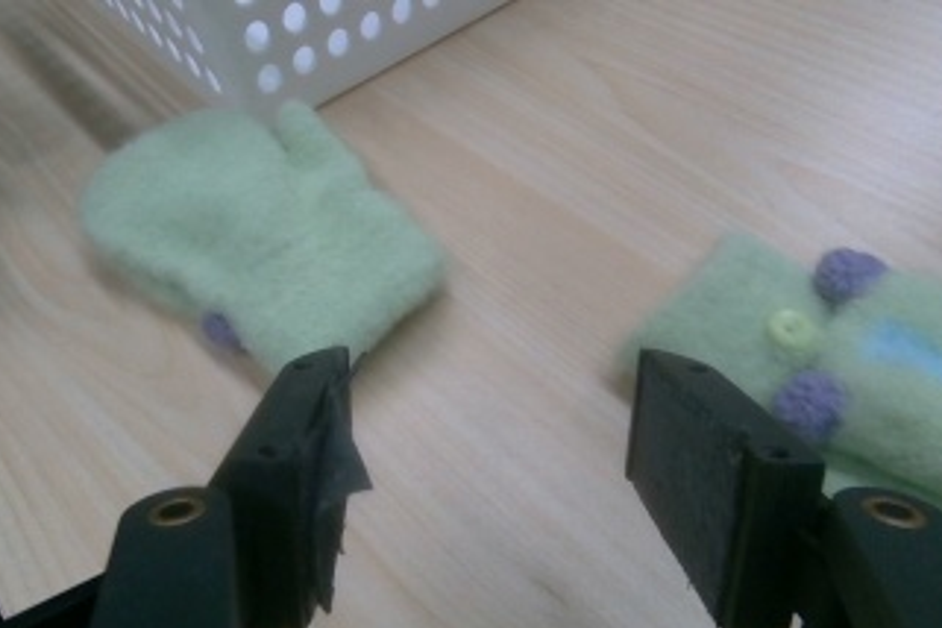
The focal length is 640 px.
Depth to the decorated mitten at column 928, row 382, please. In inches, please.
5.5in
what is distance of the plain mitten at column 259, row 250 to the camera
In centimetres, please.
17.7cm
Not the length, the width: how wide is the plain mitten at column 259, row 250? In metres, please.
0.071m
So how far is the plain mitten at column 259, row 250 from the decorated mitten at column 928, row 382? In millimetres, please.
166mm
